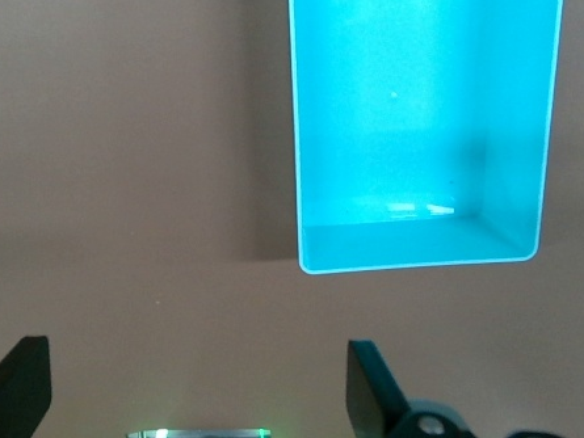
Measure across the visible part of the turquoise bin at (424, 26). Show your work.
Real size ≈ 25.0 cm
Edge pixels: (294, 100), (552, 90)
Size in the image = √((552 − 294)² + (100 − 90)²) = 258 px
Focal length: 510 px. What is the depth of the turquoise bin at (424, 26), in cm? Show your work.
Depth = focal length × real size / size in the image = 510 × 25.0 / 258 = 49.4 cm
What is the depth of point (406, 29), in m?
0.549
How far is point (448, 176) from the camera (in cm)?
59.3
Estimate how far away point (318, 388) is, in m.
0.667
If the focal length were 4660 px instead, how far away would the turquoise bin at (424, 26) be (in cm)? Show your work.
Depth = focal length × real size / size in the image = 4660 × 25.0 / 258 = 451.6 cm
